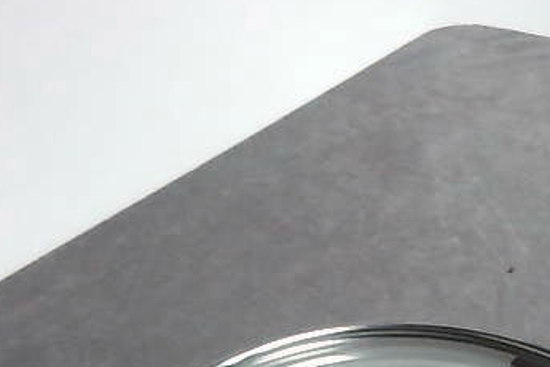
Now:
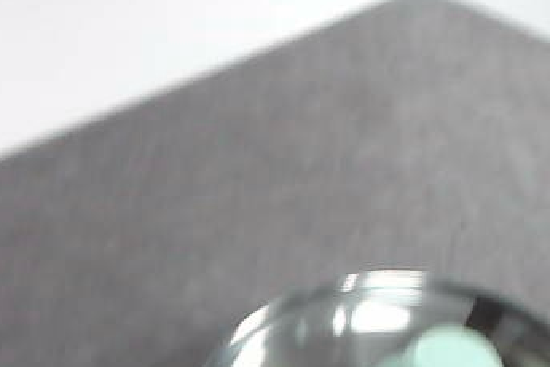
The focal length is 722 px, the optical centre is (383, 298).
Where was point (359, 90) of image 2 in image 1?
[382, 141]
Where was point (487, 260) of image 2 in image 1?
[544, 306]
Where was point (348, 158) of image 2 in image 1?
[372, 216]
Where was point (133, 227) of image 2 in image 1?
[133, 334]
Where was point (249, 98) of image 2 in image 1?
[263, 172]
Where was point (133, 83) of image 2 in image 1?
[137, 180]
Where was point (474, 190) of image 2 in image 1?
[521, 226]
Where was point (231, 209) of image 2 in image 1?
[242, 296]
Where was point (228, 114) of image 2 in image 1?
[240, 193]
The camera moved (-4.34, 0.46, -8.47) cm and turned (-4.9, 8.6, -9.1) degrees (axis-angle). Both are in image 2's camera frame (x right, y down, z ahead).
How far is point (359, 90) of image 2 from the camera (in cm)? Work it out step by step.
Same point in image 1: (382, 141)
Lens distortion: small
Without the rotation = (382, 141) rotated by (4.9, -8.6, 9.1) degrees = (303, 66)
Shift in x = 303 - 359 = -56 px
Pixels from centre = 303 - 383 = -80 px
Depth = (focal length * move right - pixels from centre * move ahead) / shift = (722 * (-4.34) - (-80) * (-8.47)) / (-56) = (-3133.48 - 677.6) / (-56) = -3811.08 / (-56) = 68.1 cm
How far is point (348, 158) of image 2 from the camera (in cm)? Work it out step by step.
Same point in image 1: (372, 216)
Lens distortion: small
Without the rotation = (372, 216) rotated by (4.9, -8.6, 9.1) degrees = (281, 142)
Shift in x = 281 - 348 = -67 px
Pixels from centre = 281 - 383 = -102 px
Depth = (focal length * move right - pixels from centre * move ahead) / shift = (722 * (-4.34) - (-102) * (-8.47)) / (-67) = (-3133.48 - 863.94) / (-67) = -3997.42 / (-67) = 59.7 cm
